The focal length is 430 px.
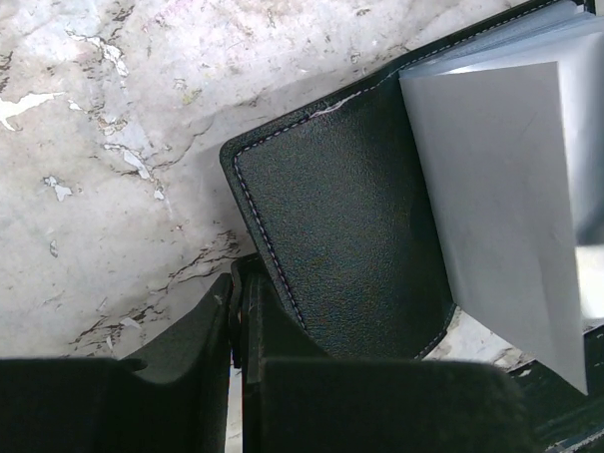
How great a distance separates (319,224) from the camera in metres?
0.153

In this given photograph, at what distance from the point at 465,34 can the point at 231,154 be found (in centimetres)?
9.6

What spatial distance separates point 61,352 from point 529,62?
0.529 ft

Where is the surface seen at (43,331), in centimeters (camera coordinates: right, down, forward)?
(-8.5, 3.5, 13.4)

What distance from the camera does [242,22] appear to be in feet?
0.440

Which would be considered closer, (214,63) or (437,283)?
(214,63)

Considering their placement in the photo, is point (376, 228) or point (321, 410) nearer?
point (321, 410)

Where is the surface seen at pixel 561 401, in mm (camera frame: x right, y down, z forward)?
(137, 93, 240)

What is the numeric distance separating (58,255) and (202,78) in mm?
72

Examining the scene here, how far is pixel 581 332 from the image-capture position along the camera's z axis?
0.132m

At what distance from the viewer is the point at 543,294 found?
13.9 centimetres

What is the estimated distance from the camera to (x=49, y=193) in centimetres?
12.5

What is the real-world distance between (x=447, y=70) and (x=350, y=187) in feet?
0.156

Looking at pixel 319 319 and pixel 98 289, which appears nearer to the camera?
pixel 98 289

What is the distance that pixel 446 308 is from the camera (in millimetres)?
185

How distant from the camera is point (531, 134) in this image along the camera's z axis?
0.118 metres

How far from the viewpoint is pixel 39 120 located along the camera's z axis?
0.119 m

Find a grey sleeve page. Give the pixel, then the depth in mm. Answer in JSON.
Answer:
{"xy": [504, 184], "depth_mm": 134}
